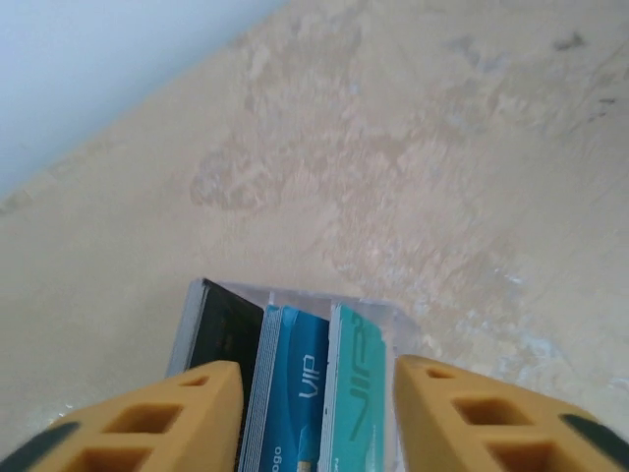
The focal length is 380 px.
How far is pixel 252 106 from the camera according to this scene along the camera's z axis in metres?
0.360

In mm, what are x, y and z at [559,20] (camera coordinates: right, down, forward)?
(237, -202, 360)

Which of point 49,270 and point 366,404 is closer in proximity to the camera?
point 366,404

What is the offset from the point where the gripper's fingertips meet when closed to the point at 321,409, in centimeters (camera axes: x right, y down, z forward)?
(0.5, 5.4, 9.7)

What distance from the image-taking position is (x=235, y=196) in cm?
31.3

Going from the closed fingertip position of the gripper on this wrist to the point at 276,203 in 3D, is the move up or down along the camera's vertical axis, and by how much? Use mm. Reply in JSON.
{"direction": "up", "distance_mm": 58}

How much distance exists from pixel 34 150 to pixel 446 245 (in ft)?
1.439

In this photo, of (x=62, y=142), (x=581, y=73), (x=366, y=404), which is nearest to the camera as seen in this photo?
(x=366, y=404)

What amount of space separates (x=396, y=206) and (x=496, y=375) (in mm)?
130

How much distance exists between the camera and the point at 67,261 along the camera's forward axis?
0.306m

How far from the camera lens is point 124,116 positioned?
14.95 inches

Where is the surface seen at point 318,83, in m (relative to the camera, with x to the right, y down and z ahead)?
(0.008, -0.143, 0.364)

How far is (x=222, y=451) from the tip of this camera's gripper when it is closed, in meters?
0.029

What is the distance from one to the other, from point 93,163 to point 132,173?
0.150 ft

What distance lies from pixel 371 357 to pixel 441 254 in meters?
0.093

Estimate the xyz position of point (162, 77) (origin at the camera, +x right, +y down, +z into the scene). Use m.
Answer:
(-0.178, -0.188, 0.459)

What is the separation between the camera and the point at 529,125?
0.307 metres

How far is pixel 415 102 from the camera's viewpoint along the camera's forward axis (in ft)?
1.100

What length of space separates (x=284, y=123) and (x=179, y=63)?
210mm

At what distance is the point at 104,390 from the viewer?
0.252 metres

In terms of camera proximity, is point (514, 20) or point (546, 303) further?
point (514, 20)

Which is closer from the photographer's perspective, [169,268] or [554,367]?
[554,367]

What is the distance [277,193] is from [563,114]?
0.789 ft

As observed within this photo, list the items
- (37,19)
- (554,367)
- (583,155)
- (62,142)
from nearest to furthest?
(554,367) → (583,155) → (37,19) → (62,142)

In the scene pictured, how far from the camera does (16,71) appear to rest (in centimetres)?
36.3

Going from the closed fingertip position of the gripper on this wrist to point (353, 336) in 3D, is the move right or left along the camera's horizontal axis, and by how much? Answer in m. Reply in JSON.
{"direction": "right", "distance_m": 0.022}

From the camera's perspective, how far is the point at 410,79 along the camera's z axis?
1.146ft
